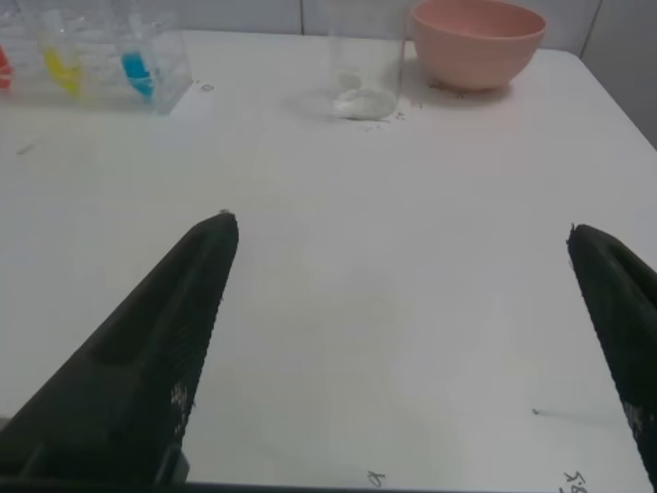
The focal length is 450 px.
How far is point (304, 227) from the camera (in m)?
0.333
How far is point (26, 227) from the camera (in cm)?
32.2
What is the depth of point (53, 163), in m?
0.383
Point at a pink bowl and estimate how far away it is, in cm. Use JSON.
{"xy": [486, 22], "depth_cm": 54.3}
